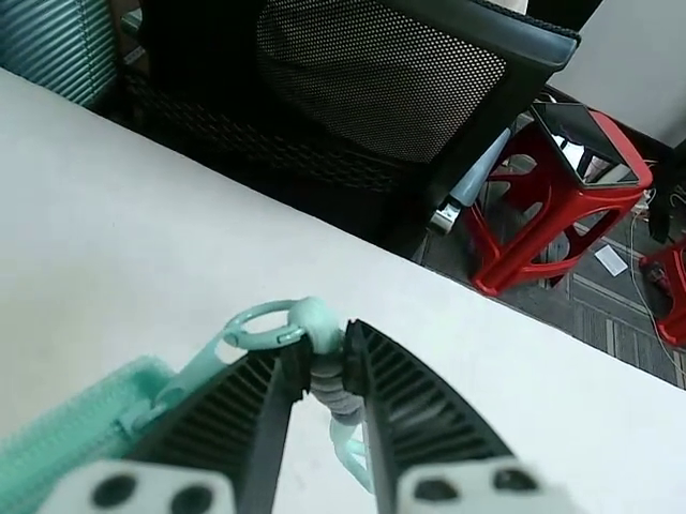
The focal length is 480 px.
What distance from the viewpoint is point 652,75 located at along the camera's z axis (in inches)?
74.59

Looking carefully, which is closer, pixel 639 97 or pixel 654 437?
pixel 654 437

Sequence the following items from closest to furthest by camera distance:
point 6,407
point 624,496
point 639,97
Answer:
point 6,407
point 624,496
point 639,97

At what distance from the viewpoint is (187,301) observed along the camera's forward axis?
0.342 metres

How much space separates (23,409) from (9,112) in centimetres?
23.9

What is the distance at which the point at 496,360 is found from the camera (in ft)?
1.449

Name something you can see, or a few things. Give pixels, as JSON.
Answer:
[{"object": "black mesh office chair", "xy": [376, 74]}, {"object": "grey carpet-tile floor", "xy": [599, 320]}]

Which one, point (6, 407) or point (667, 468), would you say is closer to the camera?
point (6, 407)

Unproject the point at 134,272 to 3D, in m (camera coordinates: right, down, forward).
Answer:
(-0.154, 0.011, 0.341)

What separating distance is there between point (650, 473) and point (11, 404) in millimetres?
492

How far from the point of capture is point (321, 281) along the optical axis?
392mm

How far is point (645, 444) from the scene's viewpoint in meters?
0.439

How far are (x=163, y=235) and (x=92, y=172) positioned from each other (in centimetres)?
7.6

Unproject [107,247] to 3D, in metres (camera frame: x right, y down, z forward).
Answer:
(-0.175, -0.007, 0.345)

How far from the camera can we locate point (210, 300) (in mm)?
348

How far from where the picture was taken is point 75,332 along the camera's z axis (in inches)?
12.09

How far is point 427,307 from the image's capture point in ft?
1.429

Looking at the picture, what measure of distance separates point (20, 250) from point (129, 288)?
7.4 centimetres
